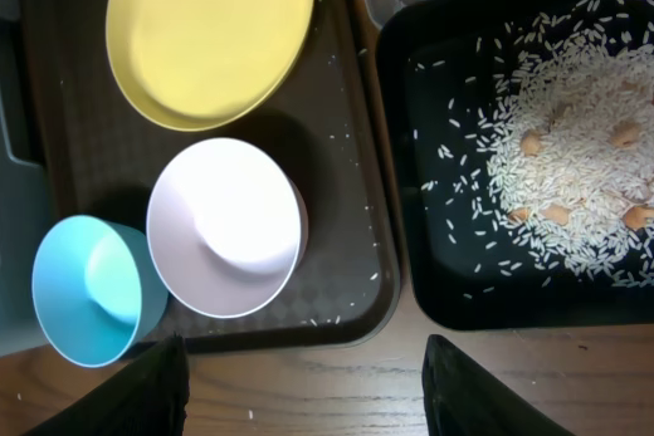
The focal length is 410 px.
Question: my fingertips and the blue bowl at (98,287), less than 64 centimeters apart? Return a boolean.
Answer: True

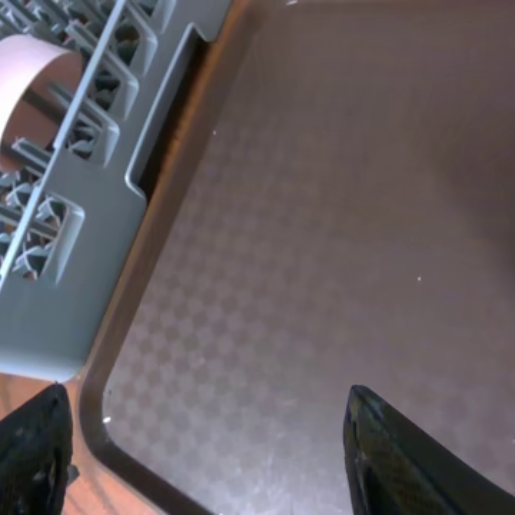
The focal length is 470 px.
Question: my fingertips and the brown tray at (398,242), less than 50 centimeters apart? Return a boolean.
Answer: True

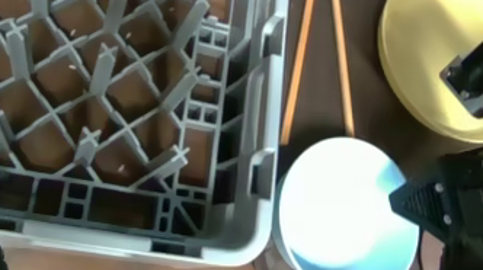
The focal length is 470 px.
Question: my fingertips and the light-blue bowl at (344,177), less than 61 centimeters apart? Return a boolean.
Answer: True

